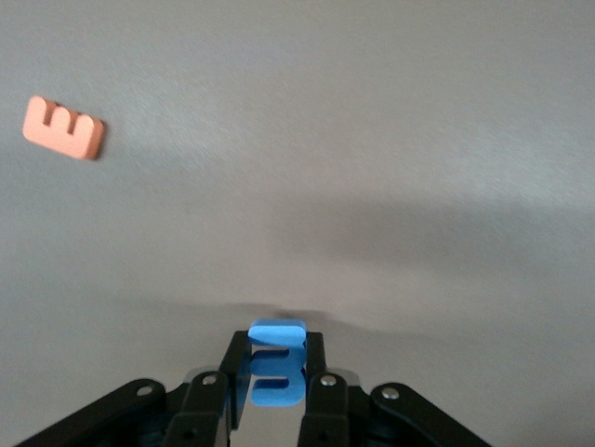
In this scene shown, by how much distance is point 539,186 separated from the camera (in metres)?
0.164

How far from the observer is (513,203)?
0.165m

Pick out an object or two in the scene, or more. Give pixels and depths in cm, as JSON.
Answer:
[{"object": "blue letter", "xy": [276, 363], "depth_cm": 14.9}]

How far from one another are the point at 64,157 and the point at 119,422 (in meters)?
0.131

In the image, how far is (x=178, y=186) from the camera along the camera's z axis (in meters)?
0.171

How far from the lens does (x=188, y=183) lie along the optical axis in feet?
0.560

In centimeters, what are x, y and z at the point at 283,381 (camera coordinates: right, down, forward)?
(-0.7, 6.5, 15.2)

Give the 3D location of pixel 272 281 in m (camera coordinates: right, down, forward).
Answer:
(-0.013, 0.026, 0.175)

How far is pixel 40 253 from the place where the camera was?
7.04 inches

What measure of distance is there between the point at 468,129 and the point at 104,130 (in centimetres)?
16.8

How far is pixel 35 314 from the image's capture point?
0.602 feet

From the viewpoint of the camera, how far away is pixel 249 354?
150 millimetres

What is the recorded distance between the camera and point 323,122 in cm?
16.4

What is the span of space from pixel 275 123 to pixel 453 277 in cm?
11.1

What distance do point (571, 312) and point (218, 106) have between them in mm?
193
